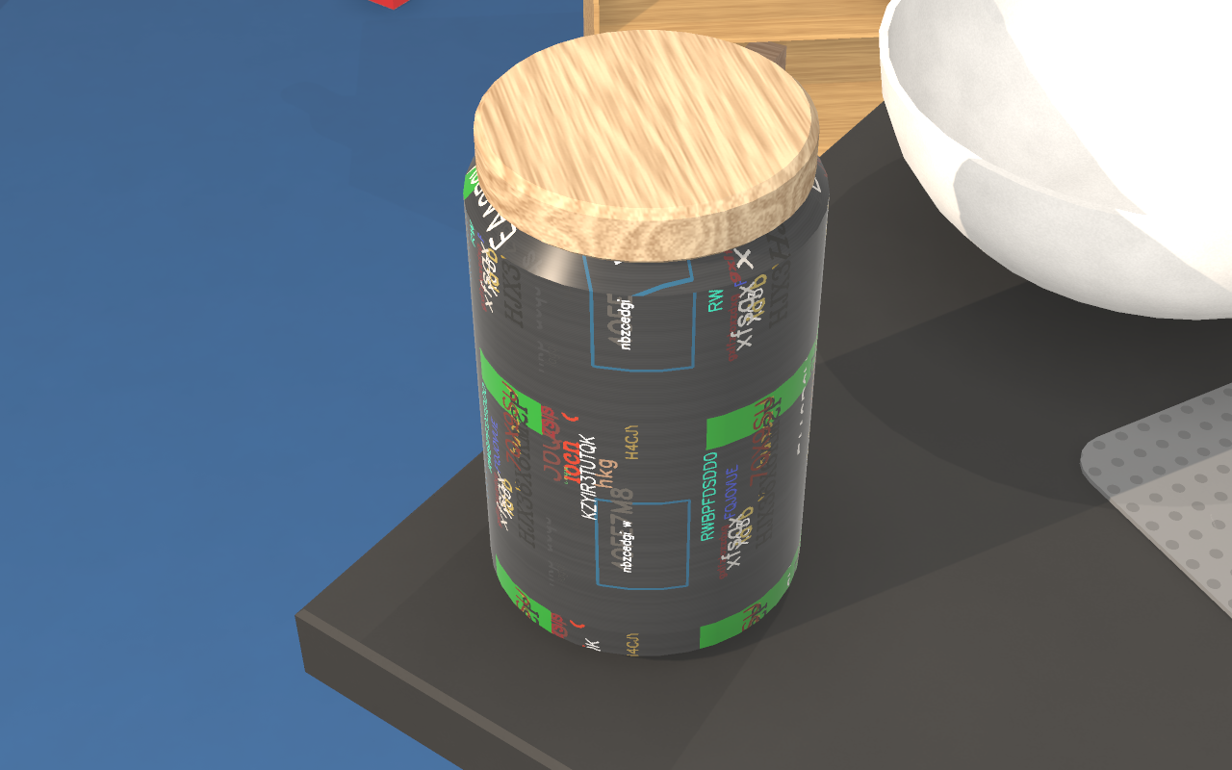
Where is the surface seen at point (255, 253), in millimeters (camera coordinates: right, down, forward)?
(-401, -146, 2000)

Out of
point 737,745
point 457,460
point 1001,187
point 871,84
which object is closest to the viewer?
point 737,745

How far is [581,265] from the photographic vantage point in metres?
0.404

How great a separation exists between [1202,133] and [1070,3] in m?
0.068

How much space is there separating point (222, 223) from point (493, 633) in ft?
5.323

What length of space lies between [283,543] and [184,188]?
24.00 inches

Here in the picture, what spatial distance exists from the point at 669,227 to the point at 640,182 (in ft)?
0.045

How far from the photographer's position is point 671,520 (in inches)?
17.63

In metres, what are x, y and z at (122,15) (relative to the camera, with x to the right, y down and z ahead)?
(-0.660, -0.494, 2.406)

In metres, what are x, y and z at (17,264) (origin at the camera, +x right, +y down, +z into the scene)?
(-0.662, -0.134, 1.989)

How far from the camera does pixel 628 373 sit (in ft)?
1.365

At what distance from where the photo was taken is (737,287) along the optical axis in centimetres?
40.6

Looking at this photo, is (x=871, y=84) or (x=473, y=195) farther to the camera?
(x=871, y=84)

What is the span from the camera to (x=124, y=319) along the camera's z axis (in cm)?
191.4

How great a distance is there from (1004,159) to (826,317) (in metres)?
0.108

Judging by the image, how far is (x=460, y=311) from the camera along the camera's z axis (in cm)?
191.9

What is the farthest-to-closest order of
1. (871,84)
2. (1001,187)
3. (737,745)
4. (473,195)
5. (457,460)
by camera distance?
(871,84) > (457,460) > (1001,187) > (737,745) > (473,195)

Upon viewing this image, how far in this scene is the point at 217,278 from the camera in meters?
1.966

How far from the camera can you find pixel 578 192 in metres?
0.397

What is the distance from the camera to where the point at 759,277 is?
16.04 inches

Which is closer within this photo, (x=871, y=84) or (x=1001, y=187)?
(x=1001, y=187)

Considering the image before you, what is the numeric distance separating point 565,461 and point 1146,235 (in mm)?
195
